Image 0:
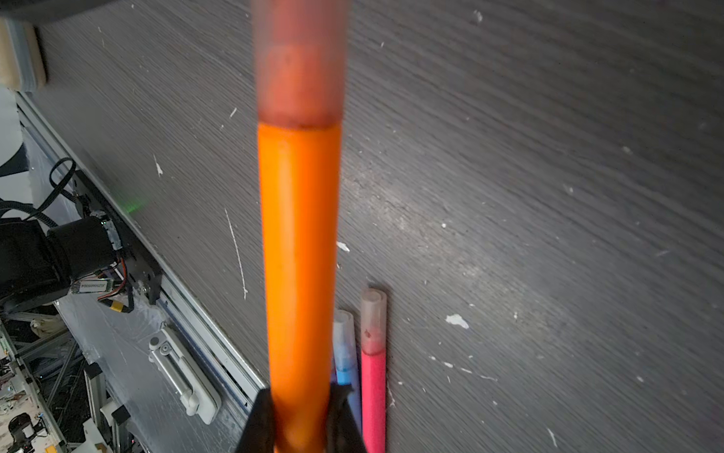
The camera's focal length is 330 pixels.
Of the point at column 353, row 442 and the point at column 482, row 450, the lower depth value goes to the point at column 353, row 442.
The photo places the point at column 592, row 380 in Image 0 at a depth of 16.5 cm.
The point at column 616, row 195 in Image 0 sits 13.8 cm from the camera.
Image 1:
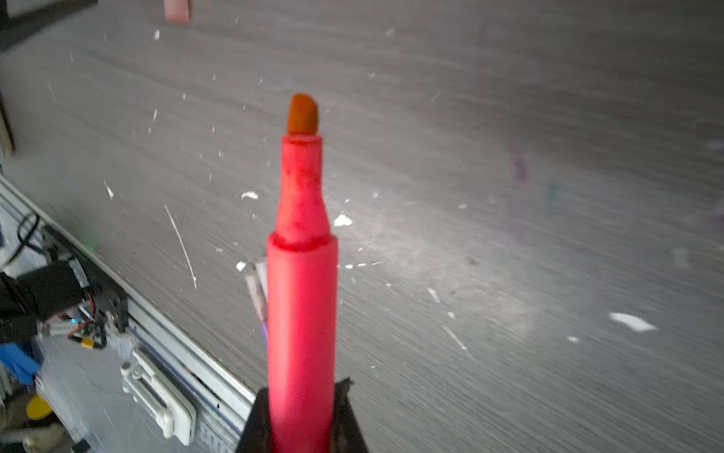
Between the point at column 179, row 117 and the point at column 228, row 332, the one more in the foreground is the point at column 179, row 117.
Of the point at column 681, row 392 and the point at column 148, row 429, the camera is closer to the point at column 681, row 392.
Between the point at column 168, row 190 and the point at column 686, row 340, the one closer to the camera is the point at column 686, row 340.
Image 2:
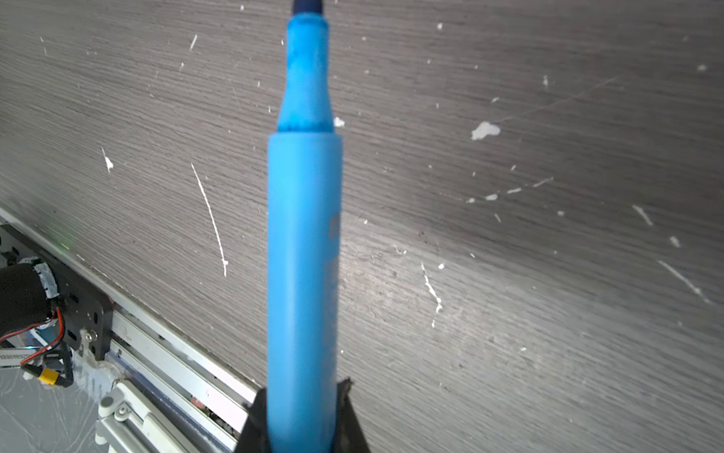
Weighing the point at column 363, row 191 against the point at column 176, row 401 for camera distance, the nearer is the point at column 363, row 191.
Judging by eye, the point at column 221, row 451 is 24.6 cm from the camera.
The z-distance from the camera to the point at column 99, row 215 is 25.5 cm.
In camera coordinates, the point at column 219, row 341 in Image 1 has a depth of 30.1 cm.
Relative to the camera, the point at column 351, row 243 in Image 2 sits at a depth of 18.8 cm.
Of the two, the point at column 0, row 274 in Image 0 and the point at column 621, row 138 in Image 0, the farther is the point at column 0, row 274 in Image 0.
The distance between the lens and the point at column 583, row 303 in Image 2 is 16.2 cm.
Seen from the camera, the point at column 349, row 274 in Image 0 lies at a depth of 21.2 cm.
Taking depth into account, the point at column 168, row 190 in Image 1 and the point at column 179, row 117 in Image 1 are 6.7 cm apart.
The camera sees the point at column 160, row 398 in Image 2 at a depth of 25.8 cm.
